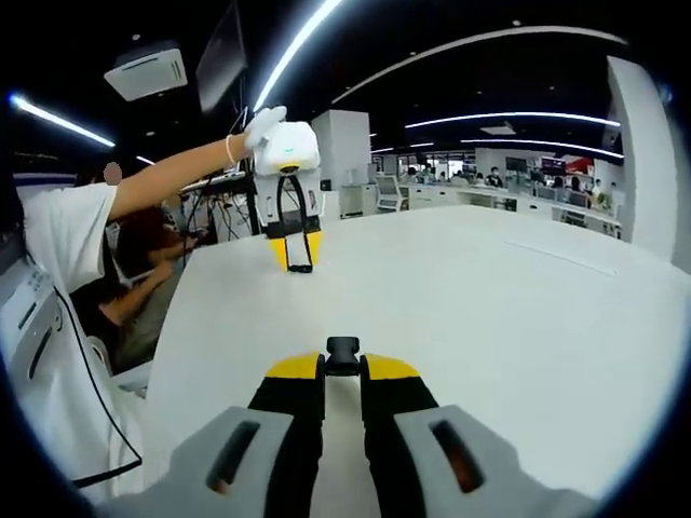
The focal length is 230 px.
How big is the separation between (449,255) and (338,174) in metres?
4.793

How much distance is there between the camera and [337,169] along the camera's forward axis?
15.543 feet

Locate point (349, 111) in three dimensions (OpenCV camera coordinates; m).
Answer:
(0.097, -3.448, 4.579)

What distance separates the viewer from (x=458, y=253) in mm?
356

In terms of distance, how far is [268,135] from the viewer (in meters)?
0.213

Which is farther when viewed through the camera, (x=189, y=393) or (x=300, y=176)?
(x=300, y=176)

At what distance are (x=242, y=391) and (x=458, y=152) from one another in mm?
6347

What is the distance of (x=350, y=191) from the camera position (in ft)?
15.308

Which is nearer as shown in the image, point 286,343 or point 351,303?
point 286,343

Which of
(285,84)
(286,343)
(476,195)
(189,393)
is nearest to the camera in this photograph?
(189,393)

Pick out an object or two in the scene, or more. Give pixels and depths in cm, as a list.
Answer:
- table [486,291]: 22.6 cm

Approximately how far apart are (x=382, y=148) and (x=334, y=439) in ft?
20.599

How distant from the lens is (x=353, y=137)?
15.588 ft

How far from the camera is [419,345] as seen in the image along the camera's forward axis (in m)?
0.163

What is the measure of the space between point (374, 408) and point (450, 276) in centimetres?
24.4

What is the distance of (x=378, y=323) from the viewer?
0.198 m

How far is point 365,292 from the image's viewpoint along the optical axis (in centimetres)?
25.5

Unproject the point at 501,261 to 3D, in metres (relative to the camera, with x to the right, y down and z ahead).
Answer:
(0.249, 0.007, 0.301)
